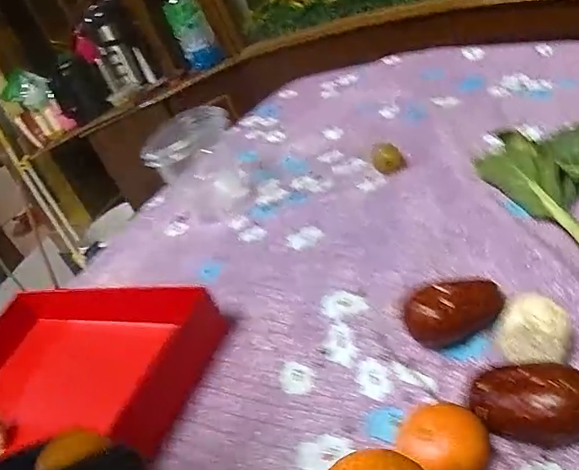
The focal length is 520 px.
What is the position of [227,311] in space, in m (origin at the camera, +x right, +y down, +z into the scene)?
(-0.040, 0.048, 0.328)

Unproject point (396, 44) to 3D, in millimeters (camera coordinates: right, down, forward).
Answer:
(252, -507, 1265)

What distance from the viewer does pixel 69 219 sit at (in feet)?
7.209

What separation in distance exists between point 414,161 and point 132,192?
158.8 cm

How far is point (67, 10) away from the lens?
194.6 centimetres

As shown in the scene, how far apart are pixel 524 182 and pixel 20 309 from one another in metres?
0.410

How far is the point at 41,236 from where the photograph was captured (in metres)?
2.231

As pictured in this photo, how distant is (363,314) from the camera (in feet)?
0.882

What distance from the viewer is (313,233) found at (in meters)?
0.363

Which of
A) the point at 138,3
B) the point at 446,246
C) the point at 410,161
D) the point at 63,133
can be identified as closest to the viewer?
the point at 446,246

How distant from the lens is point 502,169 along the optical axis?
0.311 meters

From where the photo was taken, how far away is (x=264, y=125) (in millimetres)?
620

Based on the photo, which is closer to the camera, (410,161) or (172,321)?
(172,321)

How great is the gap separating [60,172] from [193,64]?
2.992 feet

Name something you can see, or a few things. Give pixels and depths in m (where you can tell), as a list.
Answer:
- olive [388,156]: 0.392 m
- clear plastic cup [197,156]

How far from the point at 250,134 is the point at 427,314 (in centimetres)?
43.6

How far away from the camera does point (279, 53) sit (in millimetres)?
1422

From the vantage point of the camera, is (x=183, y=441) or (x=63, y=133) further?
(x=63, y=133)
